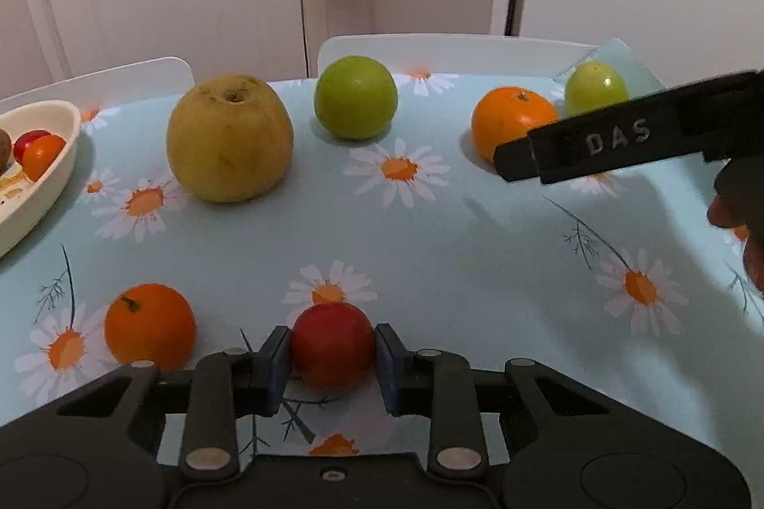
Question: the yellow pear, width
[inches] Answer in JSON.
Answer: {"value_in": 2.7}

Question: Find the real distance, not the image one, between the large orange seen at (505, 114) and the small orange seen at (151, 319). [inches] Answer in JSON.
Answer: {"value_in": 8.3}

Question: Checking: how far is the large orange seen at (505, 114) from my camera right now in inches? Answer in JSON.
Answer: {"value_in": 8.8}

